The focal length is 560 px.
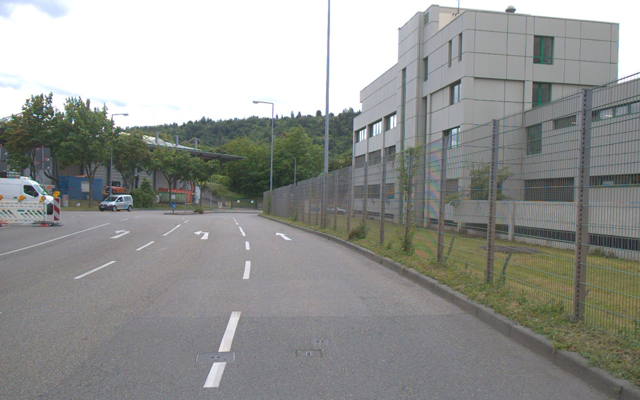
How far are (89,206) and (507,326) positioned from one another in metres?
76.0

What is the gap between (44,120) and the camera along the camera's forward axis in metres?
64.5

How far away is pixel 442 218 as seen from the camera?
1108 cm

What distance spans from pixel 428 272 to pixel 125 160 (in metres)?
72.4

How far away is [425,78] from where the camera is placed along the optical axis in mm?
52830

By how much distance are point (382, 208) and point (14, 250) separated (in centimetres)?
1057

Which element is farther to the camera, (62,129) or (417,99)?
(62,129)

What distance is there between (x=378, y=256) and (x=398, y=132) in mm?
45307

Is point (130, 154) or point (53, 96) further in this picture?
point (130, 154)

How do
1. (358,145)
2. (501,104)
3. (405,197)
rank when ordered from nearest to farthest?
(405,197) < (501,104) < (358,145)

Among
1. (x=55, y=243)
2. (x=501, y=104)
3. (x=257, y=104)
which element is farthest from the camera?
(x=257, y=104)

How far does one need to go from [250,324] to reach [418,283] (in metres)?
4.29

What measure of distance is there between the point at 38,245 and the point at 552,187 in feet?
52.4

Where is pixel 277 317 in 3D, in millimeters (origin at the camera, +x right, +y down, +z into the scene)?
(-551, 1468, 7332)

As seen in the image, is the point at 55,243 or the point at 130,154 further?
the point at 130,154

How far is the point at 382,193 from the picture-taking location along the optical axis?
647 inches

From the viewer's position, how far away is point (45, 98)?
208 ft

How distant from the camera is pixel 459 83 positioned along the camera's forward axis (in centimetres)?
4535

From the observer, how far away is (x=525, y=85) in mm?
44286

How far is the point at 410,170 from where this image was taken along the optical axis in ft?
45.0

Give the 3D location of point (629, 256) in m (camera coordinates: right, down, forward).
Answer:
(14.47, 2.54, 26.04)

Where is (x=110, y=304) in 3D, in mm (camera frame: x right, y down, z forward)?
(-3085, 1467, 8205)

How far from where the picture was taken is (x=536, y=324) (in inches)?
243
